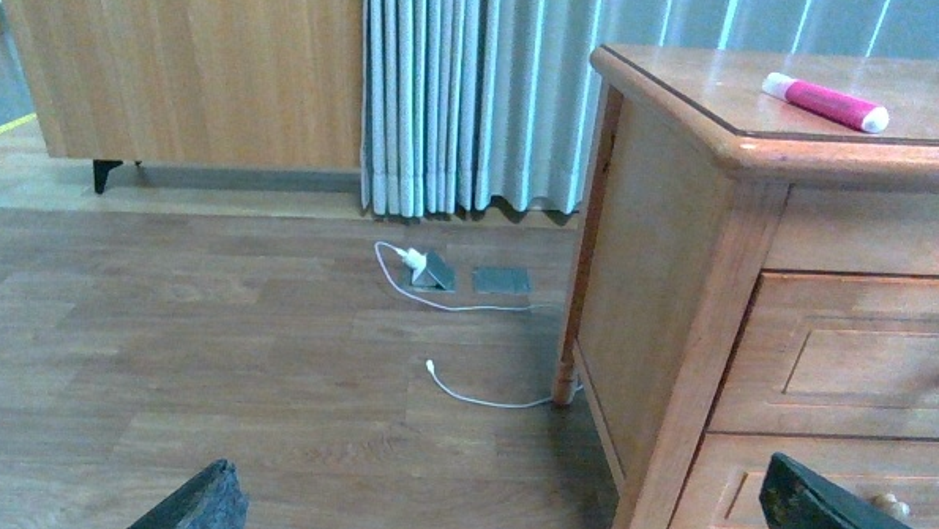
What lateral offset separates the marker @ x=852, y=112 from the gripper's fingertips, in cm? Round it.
27 cm right.

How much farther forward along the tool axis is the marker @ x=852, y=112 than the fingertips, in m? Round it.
About 0.36 m.

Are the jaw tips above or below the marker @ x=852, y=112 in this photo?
Below.

